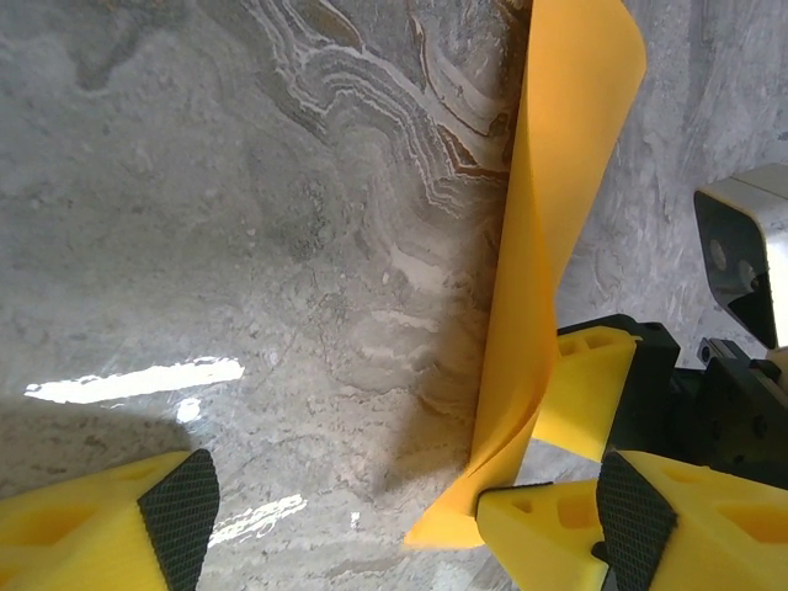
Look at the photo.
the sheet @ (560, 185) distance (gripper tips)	12.3 cm
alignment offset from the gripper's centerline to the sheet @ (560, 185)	right 5.5 cm; up 3.3 cm
